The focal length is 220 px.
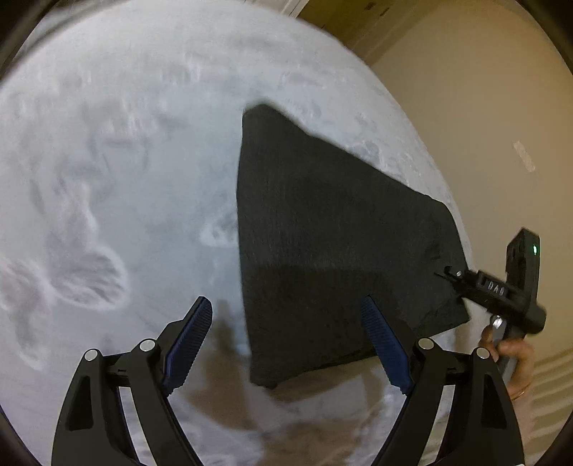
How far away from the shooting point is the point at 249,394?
0.378 ft

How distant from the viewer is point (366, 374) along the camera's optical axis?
0.529ft

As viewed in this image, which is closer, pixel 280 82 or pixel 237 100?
pixel 237 100

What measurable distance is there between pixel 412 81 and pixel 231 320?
245.6 cm

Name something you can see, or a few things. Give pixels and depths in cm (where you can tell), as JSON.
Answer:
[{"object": "dark grey pants", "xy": [333, 251], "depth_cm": 19.2}, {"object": "beige wall", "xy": [483, 89]}, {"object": "bedspread", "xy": [118, 171], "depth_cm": 12.5}]

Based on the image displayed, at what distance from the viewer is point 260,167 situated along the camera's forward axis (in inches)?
7.37

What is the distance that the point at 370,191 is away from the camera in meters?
0.26

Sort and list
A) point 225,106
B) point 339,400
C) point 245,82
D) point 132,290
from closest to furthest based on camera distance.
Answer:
point 132,290
point 339,400
point 225,106
point 245,82

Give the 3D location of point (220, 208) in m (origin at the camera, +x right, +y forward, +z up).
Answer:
(-0.050, 0.158, 0.025)

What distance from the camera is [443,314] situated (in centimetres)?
25.1

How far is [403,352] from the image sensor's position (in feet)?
0.22

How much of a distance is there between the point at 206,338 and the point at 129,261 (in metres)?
0.07

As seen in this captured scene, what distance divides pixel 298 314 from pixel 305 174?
0.426 ft

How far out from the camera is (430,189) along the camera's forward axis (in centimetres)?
41.0

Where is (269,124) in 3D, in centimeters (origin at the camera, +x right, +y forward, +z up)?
(-2.1, 21.9, 12.8)

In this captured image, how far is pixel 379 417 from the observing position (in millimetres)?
148

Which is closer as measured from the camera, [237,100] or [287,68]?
[237,100]

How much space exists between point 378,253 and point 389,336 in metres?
0.16
